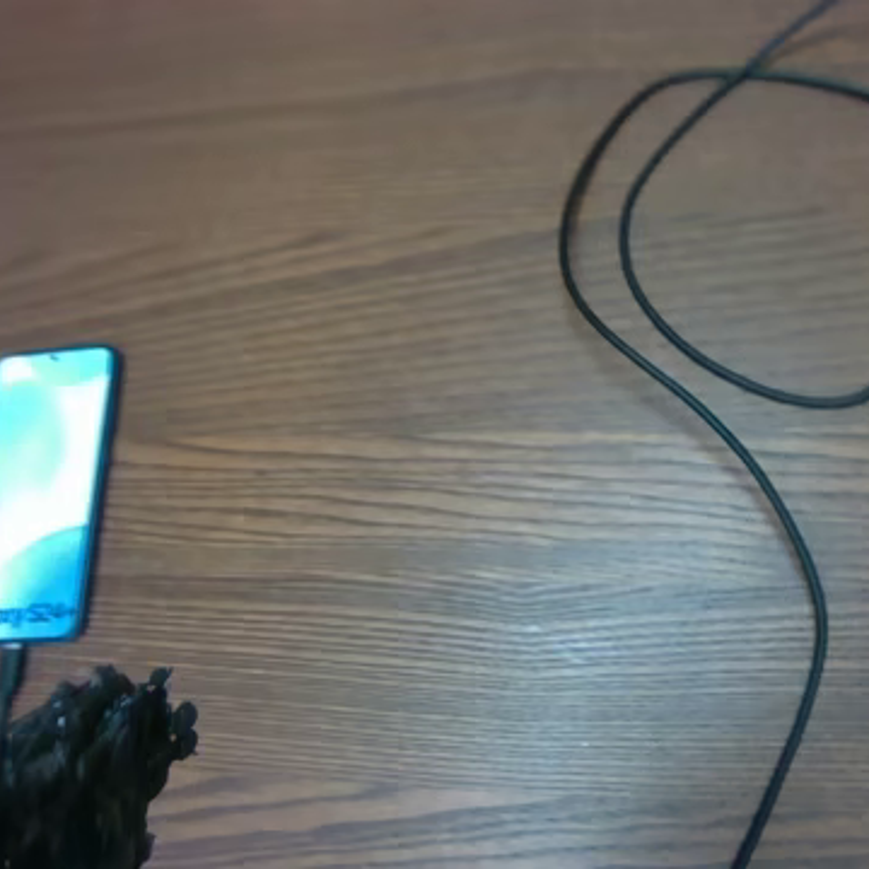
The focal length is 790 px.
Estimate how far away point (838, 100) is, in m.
0.418
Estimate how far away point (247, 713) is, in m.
0.370
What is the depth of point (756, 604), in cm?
34.8
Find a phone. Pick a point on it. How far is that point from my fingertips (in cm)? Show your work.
Where the fingertips would meet: pixel (544, 719), depth ≈ 9.5 cm
Phone: pixel (39, 469), depth ≈ 41.6 cm
Forward = object depth - fingertip depth = 41.6 - 9.5 = 32.1 cm
Right of the fingertips ≈ -27.1 cm
Down from the fingertips ≈ -1.5 cm
Distance = √(forward² + right² + down²) = √(32.1² + (-27.1)² + (-1.5)²) = 42.0 cm
